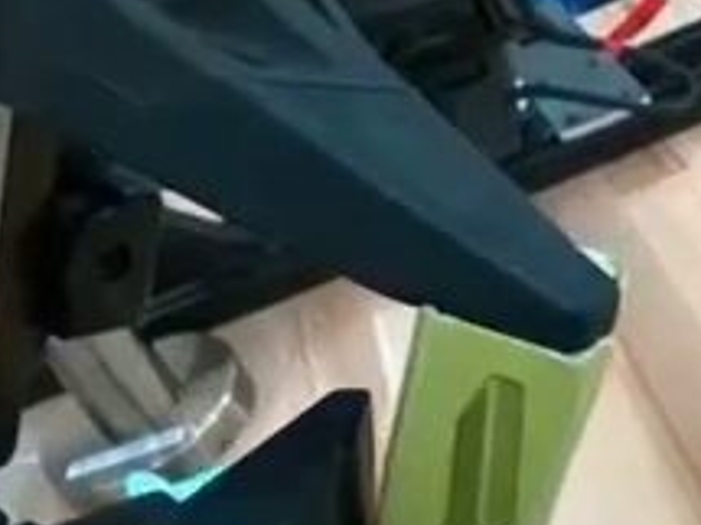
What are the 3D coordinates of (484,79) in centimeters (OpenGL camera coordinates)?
(6.6, 8.9, -51.5)

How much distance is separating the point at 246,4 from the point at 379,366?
368 mm

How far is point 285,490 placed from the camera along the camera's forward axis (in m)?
0.08

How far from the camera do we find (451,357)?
85 millimetres

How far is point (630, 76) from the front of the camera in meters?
0.54

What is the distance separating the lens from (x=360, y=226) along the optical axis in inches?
3.41

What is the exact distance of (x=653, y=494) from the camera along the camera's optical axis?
1.160ft

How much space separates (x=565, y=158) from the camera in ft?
1.74

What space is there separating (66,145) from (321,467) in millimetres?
74

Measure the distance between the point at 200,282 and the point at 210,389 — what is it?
0.07m

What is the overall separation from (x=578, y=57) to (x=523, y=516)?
0.50 m

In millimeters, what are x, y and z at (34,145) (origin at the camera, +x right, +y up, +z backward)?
(-38, 14, -137)

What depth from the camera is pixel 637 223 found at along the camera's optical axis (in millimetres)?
482

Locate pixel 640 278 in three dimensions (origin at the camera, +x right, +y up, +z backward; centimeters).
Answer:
(12.6, -0.7, -44.9)

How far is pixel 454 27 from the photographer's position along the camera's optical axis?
1.590 ft

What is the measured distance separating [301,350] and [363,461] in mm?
416

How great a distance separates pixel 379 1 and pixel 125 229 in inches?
13.04

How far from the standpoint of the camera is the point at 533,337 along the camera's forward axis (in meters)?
0.08
